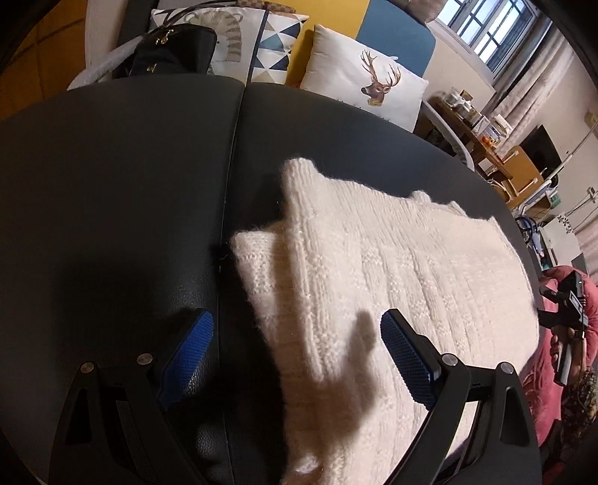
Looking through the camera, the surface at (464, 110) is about 36.9 inches away.
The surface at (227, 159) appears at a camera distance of 8.9 inches.
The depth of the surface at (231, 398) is 5.1 inches.
